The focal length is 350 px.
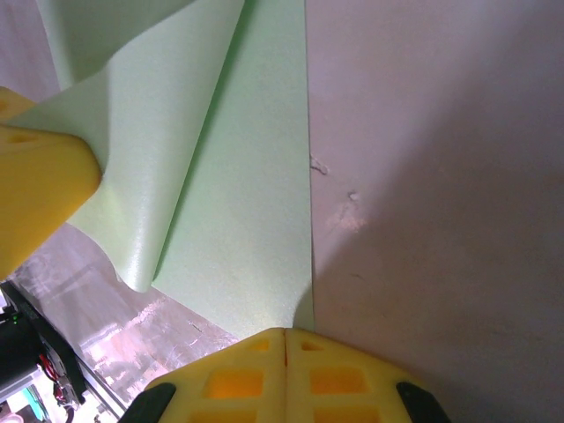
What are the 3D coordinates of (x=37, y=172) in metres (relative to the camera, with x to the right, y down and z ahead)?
(-0.058, -0.010, 0.082)

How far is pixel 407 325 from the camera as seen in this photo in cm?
6.7

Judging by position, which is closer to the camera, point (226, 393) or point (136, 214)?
point (226, 393)

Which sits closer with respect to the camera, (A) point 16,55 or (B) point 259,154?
(B) point 259,154

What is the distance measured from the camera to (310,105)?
0.064m

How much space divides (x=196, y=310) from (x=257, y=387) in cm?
5.7

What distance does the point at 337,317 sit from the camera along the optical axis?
0.079 metres

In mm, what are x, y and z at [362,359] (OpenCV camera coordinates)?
(17, 30, 72)

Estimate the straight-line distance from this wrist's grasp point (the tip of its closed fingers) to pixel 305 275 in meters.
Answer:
0.025

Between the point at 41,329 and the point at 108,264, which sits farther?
the point at 41,329

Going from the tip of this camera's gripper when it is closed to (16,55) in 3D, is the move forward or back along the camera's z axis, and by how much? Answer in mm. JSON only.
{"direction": "forward", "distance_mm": 55}

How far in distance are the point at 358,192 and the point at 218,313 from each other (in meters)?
0.070

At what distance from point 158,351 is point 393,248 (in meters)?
0.141

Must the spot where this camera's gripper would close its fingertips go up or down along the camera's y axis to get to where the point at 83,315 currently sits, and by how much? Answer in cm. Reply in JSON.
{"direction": "down", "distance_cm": 3.4}

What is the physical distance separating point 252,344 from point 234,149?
0.149 feet

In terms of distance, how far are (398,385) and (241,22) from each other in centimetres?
7.5

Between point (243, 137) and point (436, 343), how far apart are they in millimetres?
58

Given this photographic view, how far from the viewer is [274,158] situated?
74mm

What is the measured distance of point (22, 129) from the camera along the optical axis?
0.085 meters

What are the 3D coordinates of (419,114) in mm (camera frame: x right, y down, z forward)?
(21, -15, 52)

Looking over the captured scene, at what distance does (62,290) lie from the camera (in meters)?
0.254

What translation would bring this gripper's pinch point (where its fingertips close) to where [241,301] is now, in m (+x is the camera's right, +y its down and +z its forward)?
(-0.013, -0.010, 0.008)

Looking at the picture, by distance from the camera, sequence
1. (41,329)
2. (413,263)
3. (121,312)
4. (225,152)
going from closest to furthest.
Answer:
(413,263)
(225,152)
(121,312)
(41,329)

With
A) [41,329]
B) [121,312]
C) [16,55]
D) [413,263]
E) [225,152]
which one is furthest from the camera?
[41,329]

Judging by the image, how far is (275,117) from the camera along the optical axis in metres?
0.070

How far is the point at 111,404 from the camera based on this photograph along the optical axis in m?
0.281

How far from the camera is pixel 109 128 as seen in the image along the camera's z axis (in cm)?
8.6
